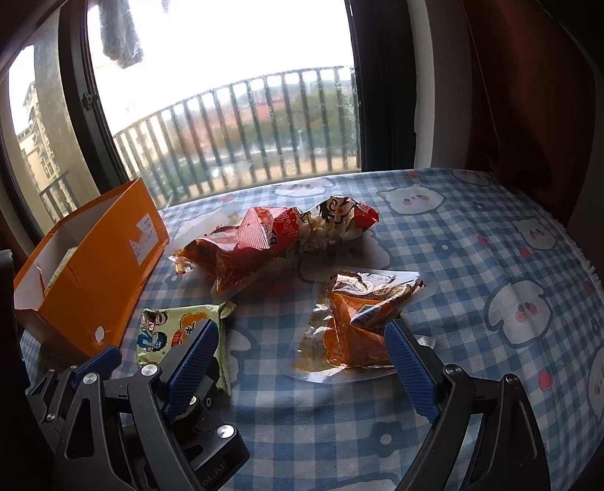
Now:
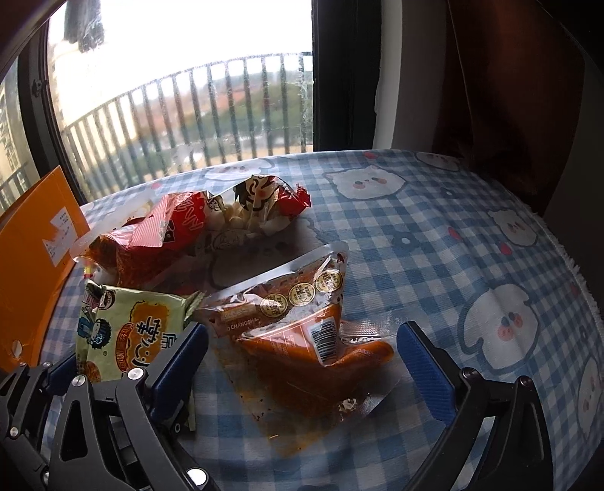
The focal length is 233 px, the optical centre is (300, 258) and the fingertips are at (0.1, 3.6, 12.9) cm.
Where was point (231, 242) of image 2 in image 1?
[317, 247]
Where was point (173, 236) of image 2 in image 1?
[277, 240]
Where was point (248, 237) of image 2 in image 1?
[330, 243]
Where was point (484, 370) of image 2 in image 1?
[503, 344]
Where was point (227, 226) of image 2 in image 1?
[312, 235]
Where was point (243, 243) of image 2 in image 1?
[325, 248]
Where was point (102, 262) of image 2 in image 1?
[197, 261]
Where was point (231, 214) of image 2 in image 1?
[314, 226]
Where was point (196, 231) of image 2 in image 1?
[292, 238]
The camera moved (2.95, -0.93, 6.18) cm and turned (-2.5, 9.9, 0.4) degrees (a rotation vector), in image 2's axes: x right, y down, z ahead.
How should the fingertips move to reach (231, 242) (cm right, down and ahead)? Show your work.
In image 1: (317, 247)
Lens distortion: small
Without the rotation = (317, 247) rotated by (2.5, -9.9, -0.4) degrees = (277, 237)
Disparity in x = 277 - 231 = 46 px
Pixels from centre = 277 - 300 = -23 px
Depth = (focal length * move right - pixels from centre * move ahead) / disparity = (233 * 2.95 - (-23) * 6.18) / 46 = (687.35 - (-142.14)) / 46 = 829.49 / 46 = 18.0 cm
Right of the camera ≈ -5.5 cm
Down from the camera ≈ -1.3 cm
From the fingertips = (right, down, depth) - fingertips = (-5.5, -1.3, 18.0) - (0.1, 3.6, 12.9) = (-5.6, -4.9, 5.1) cm
Between the fingers? no
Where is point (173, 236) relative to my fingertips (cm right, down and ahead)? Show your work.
In image 1: (277, 240)
Lens distortion: too large to triangulate
Depth by eye ≈ 14.6 cm
Right of the camera ≈ -8.9 cm
Down from the camera ≈ -1.6 cm
From the fingertips = (right, down, depth) - fingertips = (-8.9, -1.6, 14.6) - (0.1, 3.6, 12.9) = (-9.0, -5.2, 1.7) cm
Between the fingers? no
